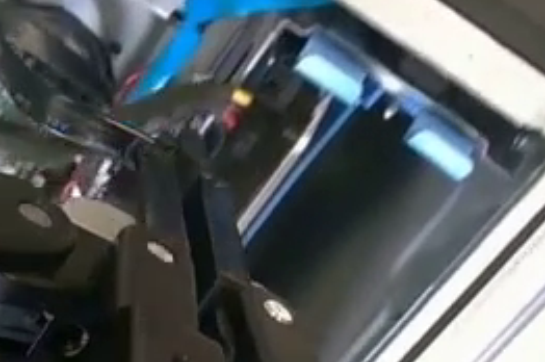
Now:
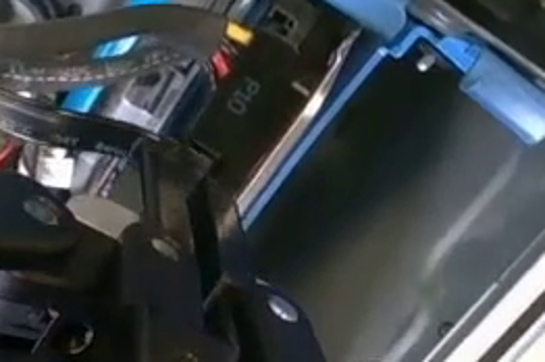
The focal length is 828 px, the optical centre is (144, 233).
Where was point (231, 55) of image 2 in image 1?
[236, 113]
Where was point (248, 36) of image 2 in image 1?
[248, 100]
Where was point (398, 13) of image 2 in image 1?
[358, 84]
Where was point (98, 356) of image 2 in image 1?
on the gripper
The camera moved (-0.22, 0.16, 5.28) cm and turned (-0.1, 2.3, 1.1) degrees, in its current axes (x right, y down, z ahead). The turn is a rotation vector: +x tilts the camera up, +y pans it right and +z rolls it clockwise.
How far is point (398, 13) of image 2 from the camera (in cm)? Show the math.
Match in image 1: (358, 84)
Lens distortion: small
Corrected for the turn = (358, 84) rotated by (0.1, -2.3, -1.1) degrees = (320, 80)
Shift in x = 320 - 398 = -78 px
Pixels from centre = 320 - 144 = 176 px
Depth = (focal length * move right - pixels from centre * move ahead) / shift = (828 * (-0.22) - 176 * 5.28) / (-78) = (-182.16 - 929.28) / (-78) = -1111.44 / (-78) = 14.2 cm
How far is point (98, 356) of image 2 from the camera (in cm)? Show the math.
Match in image 1: it moves with the camera, so can't triangulate
Estimated depth ~ 10.3 cm
